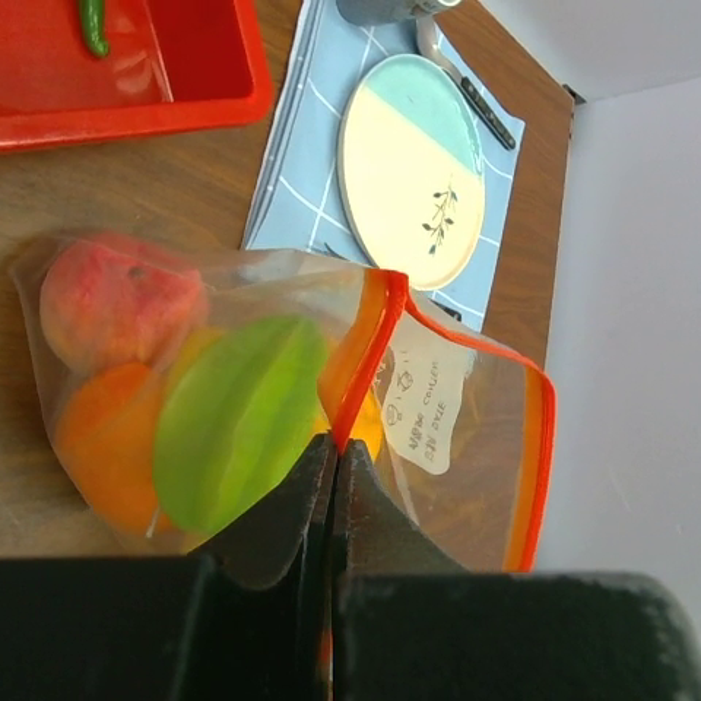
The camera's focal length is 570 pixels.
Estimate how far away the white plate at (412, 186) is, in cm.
49.8
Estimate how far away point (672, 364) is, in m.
0.719
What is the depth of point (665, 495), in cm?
71.0
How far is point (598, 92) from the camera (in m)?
0.795
